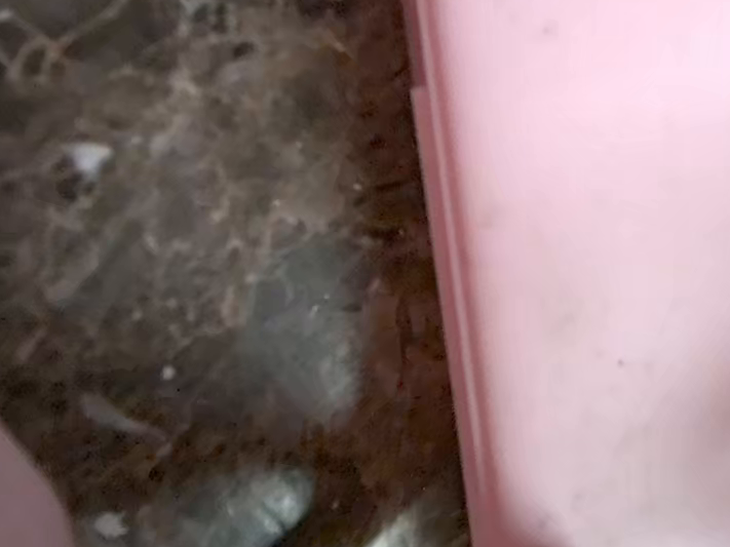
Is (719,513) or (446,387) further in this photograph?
(446,387)

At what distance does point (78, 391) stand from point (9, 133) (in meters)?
0.031

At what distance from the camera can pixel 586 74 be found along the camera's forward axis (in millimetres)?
82

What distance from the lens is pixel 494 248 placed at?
0.086m

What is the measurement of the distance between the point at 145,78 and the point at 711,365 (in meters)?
0.083

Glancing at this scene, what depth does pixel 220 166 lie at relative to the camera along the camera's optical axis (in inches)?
4.00

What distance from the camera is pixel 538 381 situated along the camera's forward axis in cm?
8.9

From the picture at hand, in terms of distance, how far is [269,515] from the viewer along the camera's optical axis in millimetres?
111

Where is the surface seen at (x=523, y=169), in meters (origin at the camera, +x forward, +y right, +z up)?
(0.084, 0.020, 0.012)

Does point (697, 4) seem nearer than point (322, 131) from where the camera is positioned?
Yes

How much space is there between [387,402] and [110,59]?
0.195 feet

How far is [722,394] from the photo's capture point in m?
0.089

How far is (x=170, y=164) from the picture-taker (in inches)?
3.94

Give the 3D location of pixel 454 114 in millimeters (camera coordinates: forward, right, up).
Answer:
(84, 11, 18)

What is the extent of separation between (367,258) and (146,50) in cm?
3.9

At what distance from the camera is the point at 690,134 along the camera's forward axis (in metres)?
0.082

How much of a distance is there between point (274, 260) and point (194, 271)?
1.0 cm

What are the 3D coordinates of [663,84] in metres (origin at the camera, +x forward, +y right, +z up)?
(0.081, 0.038, 0.023)

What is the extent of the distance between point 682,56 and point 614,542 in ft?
0.206

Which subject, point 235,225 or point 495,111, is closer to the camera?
point 495,111

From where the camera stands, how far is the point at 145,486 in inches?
4.12
